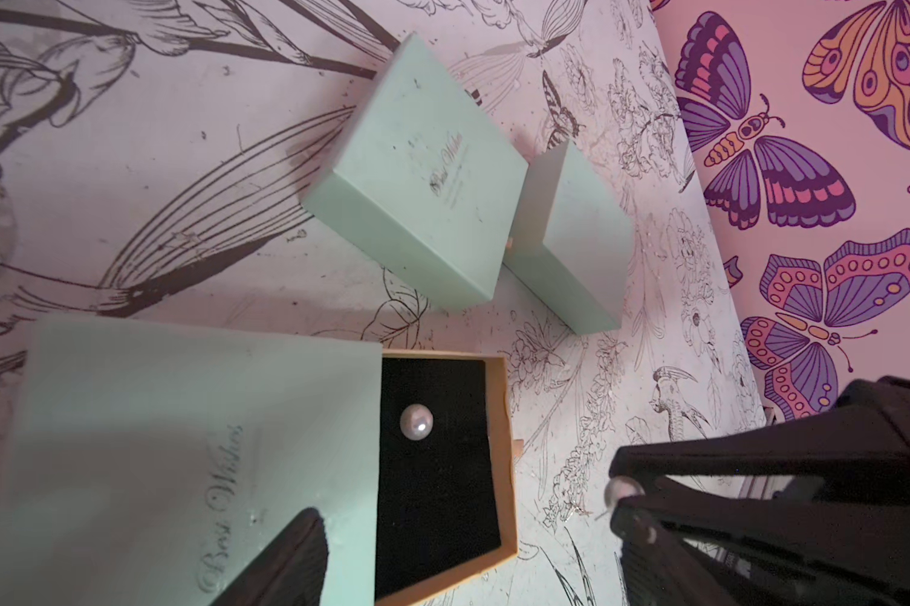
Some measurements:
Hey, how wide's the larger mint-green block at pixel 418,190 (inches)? Approx. 3.5 in.
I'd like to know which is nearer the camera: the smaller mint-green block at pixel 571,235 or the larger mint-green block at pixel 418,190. The larger mint-green block.
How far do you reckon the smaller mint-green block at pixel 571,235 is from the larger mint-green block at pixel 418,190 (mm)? Approx. 115 mm.
